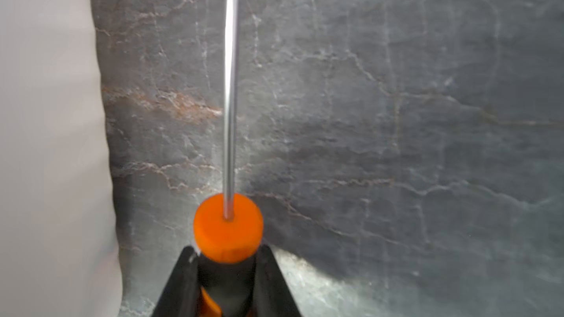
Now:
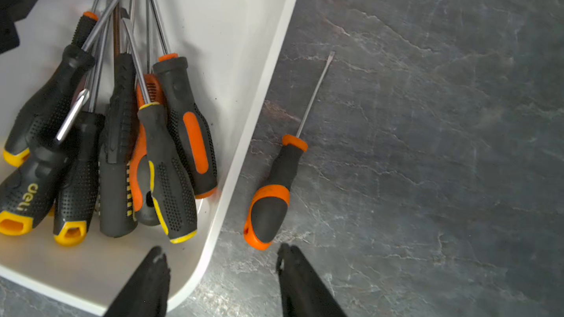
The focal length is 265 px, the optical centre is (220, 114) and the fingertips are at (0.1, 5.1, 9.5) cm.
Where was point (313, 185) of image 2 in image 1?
[281, 231]
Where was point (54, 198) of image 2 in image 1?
out of view
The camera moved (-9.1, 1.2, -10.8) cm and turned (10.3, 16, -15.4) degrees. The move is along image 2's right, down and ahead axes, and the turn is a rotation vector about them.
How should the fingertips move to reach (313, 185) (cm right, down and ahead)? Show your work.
Same point in image 1: (281, 231)
Lens distortion: small
With the camera's turn undone = (281, 231) rotated by (-10.3, -16, 15.4) degrees = (166, 295)
Disparity in x = 166 − 313 = -147 px
Pixels from centre = 166 − 220 = -54 px
Depth = (focal length × move right − pixels from centre × move ahead) ÷ disparity = (265 × (-9.1) − (-54) × (-10.8)) ÷ (-147) = (-2411.5 − 583.2) ÷ (-147) = -2994.7 ÷ (-147) = 20.4 cm
Right of the camera ≈ 7.1 cm
Down from the camera ≈ 5.0 cm
Offset = (right, down, depth) − fingertips = (7.1, 5.0, 20.4) − (0.1, 5.1, 9.5) = (7.0, -0.1, 10.9) cm
Between the fingers? no
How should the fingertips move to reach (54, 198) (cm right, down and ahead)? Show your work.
Same point in image 1: out of view, so can't triangulate
Estimated depth ≈ 17.8 cm
Right of the camera ≈ -11.2 cm
Down from the camera ≈ 5.3 cm
Offset = (right, down, depth) − fingertips = (-11.2, 5.3, 17.8) − (0.1, 5.1, 9.5) = (-11.3, 0.2, 8.3) cm
Between the fingers? no
